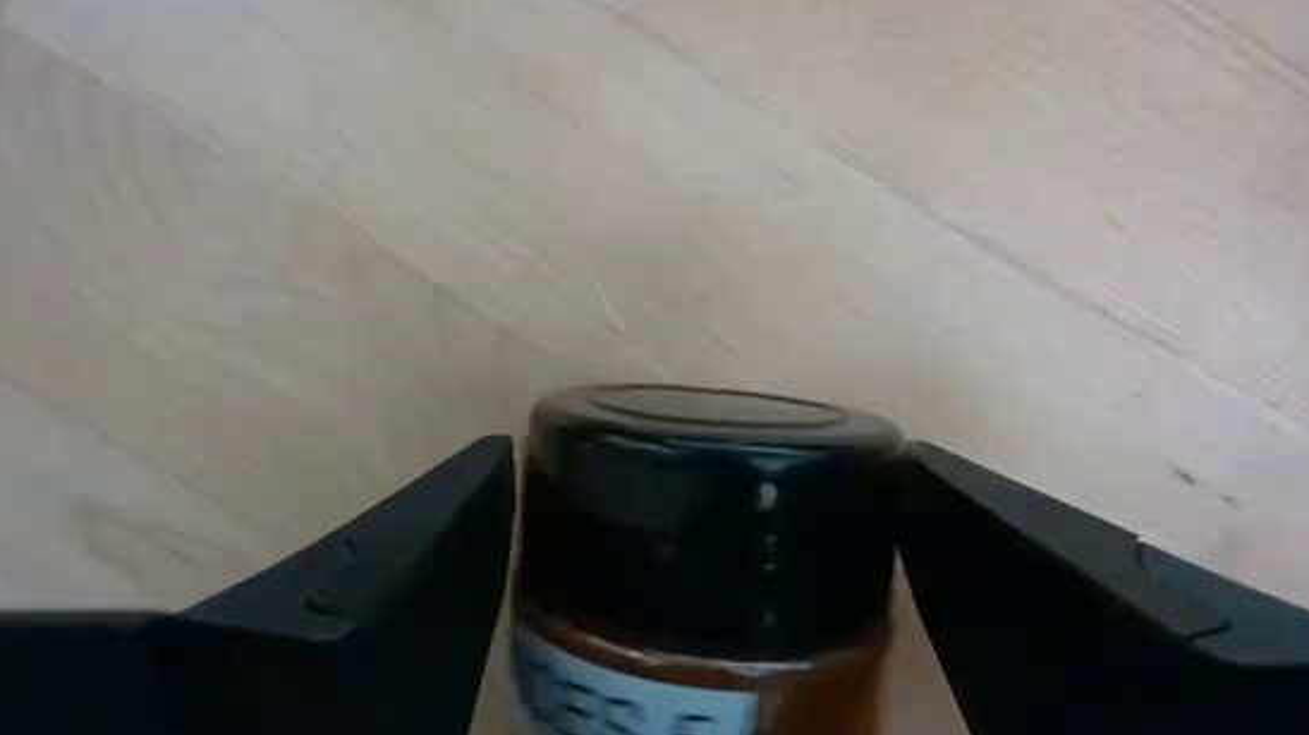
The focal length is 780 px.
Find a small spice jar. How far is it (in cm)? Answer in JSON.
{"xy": [707, 594], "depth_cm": 8.3}
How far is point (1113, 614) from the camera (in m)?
0.06
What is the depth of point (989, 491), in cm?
8.5
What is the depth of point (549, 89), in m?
0.12
